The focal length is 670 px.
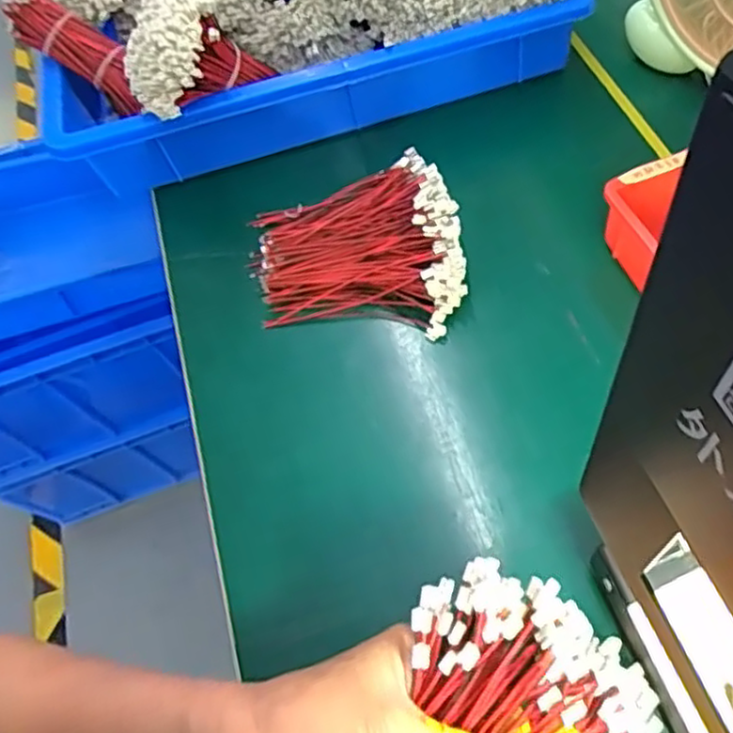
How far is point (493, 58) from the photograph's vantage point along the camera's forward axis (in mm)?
527

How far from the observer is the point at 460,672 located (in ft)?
1.020

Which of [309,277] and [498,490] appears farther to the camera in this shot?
[309,277]

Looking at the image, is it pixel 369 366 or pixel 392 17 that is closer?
pixel 369 366

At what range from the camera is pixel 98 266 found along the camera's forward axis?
2.796 feet

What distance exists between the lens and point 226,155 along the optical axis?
54.4cm

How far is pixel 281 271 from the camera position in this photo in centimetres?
48.2

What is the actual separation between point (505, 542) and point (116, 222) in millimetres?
624

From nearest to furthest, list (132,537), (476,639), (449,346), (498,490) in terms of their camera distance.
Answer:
(476,639) → (498,490) → (449,346) → (132,537)

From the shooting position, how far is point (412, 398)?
17.60 inches

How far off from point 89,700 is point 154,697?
3.2 centimetres

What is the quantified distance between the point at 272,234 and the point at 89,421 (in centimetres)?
63.2

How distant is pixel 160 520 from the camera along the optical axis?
1.243 metres

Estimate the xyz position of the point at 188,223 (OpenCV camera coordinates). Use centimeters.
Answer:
(-13.8, -11.5, 54.7)

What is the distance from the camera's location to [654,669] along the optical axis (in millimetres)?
337

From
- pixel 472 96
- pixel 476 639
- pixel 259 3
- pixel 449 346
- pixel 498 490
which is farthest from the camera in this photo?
pixel 472 96

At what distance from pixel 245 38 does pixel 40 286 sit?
1.461ft

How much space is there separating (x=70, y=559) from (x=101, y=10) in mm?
937

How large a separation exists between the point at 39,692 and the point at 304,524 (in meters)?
0.141

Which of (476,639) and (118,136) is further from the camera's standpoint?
(118,136)

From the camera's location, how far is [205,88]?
0.475 m

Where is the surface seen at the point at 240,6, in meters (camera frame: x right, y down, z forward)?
(-0.100, -0.284, 0.513)

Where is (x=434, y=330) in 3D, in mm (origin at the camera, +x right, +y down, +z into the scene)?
(48, -26, 464)
